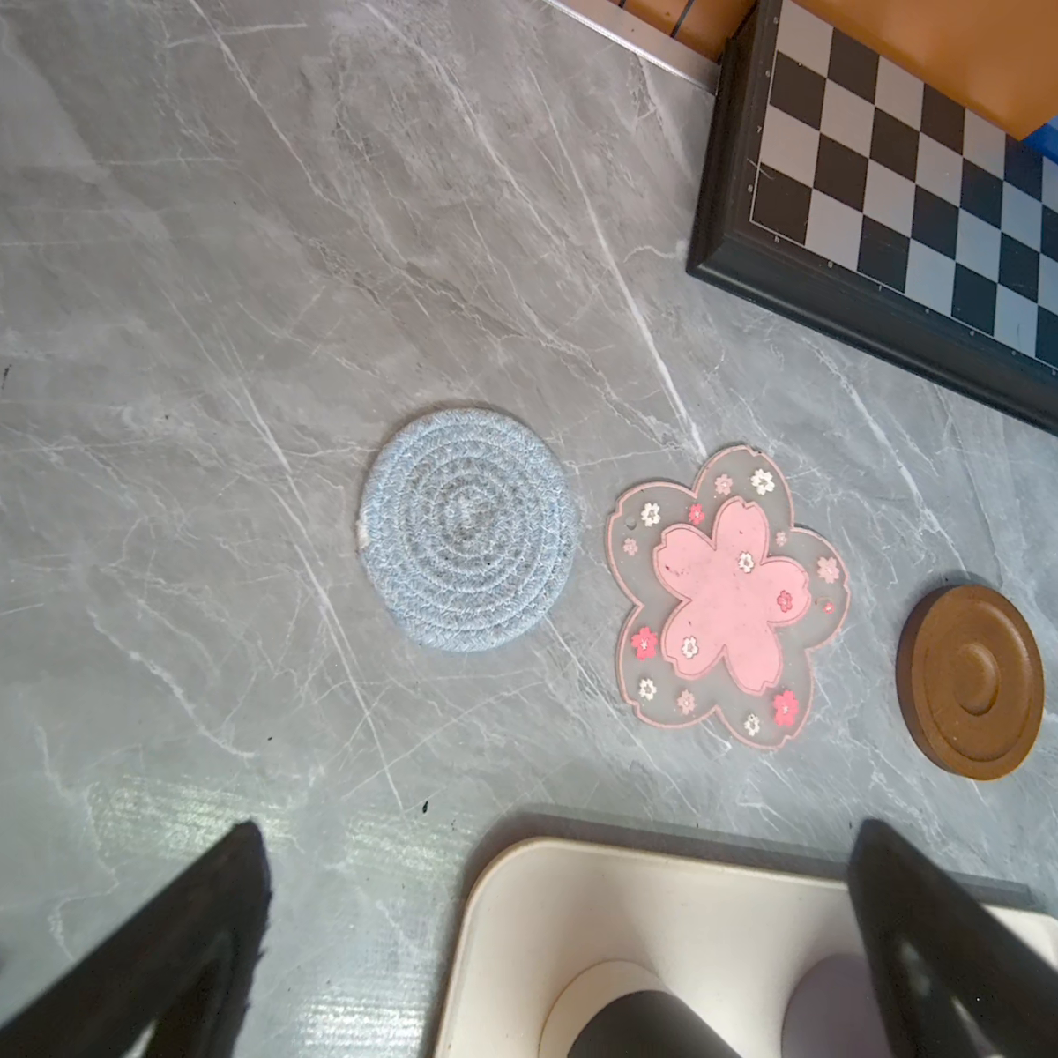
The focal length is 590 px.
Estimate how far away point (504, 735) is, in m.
0.281
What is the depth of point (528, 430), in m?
0.299
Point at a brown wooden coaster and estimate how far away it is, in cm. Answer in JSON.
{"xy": [972, 681], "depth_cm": 36.7}
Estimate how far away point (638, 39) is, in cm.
36.6
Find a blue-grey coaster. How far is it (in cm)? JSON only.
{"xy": [467, 512], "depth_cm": 28.4}
